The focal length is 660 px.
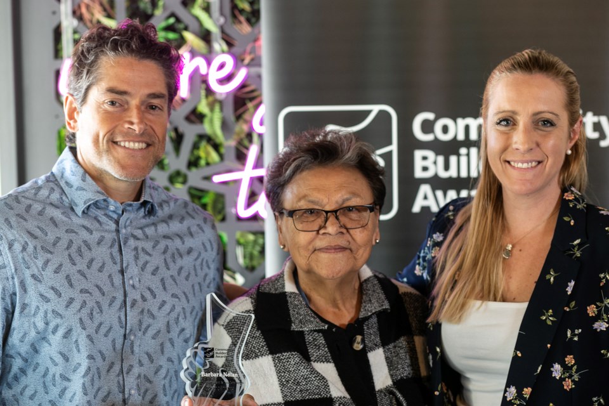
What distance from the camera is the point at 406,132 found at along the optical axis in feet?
11.0

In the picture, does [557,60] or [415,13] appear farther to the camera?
[415,13]

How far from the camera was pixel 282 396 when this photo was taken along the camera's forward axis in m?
2.12

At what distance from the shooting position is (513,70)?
2.32m

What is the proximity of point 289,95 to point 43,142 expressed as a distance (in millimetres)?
2268

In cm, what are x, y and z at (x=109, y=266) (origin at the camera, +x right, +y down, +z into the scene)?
(-62, 20, 211)

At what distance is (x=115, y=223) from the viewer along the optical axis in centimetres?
216

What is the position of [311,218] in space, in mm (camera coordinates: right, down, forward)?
(25, 54, 2285)

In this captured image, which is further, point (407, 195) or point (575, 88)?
point (407, 195)

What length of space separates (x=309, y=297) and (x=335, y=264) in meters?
0.19

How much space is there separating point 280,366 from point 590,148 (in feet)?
6.68

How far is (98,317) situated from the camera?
205 centimetres

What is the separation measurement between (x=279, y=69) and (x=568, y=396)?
2084 millimetres

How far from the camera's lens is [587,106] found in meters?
3.24

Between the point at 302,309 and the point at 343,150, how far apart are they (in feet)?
1.88

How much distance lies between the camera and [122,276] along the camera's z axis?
2.13 meters

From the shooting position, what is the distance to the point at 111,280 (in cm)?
210

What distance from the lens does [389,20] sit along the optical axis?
3328mm

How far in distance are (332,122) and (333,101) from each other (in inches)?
4.3

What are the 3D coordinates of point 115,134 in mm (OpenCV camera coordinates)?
(-612, -223, 2152)
